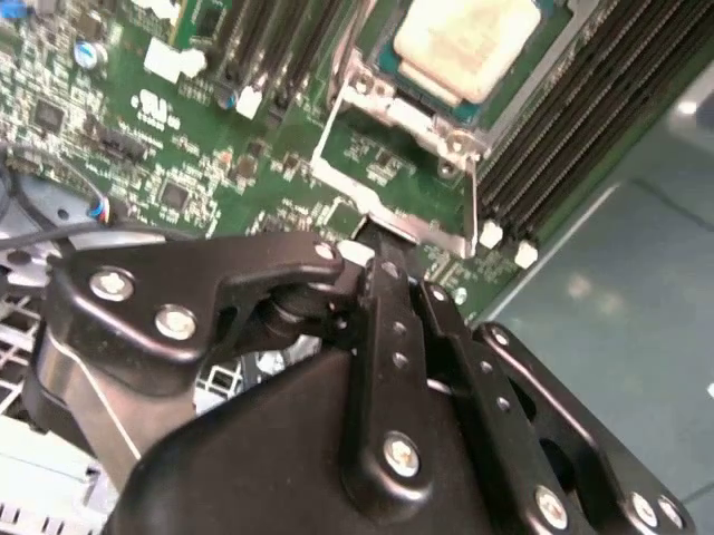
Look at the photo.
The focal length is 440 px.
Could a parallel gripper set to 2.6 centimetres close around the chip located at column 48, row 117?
yes
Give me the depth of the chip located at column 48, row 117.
18.5 centimetres
